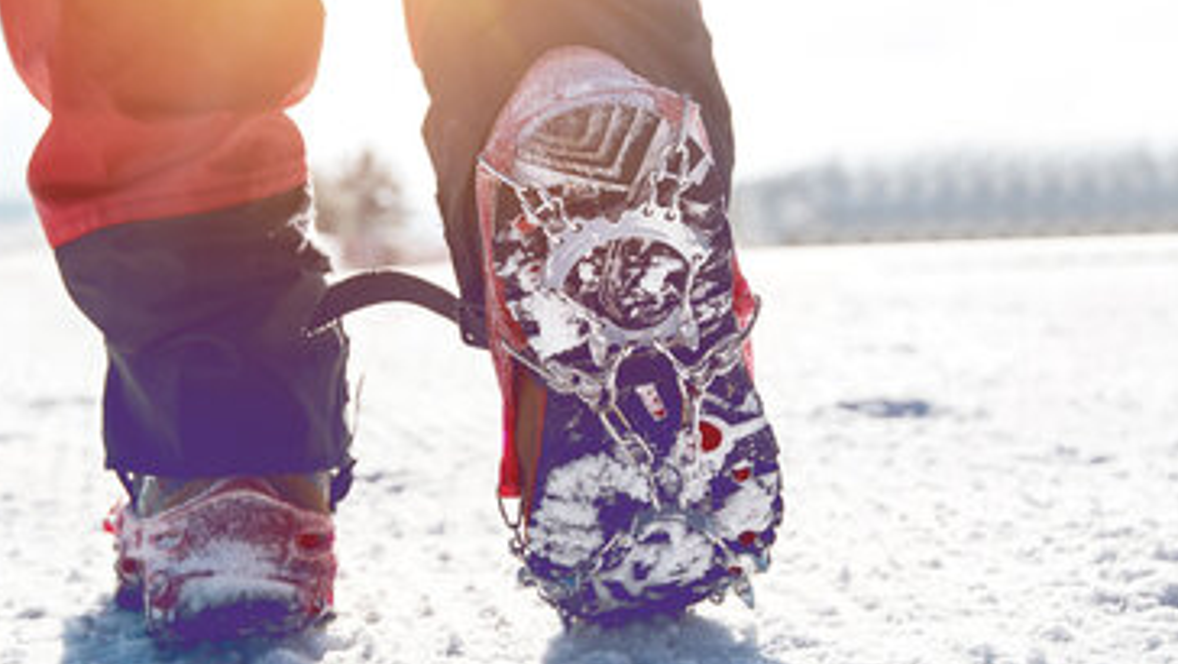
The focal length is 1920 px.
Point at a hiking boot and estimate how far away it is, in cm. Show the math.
Position in the image: (619, 348)
Edges: (580, 50), (658, 613)
Apparent span = √((658 − 580)² + (613 − 50)²) = 568 px
Physical span ≈ 27.0 cm
Distance = focal length × physical span / apparent span = 1920 × 27.0 / 568 = 91.3 cm
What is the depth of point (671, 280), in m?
0.902
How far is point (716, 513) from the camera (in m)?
0.922
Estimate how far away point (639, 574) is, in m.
0.930
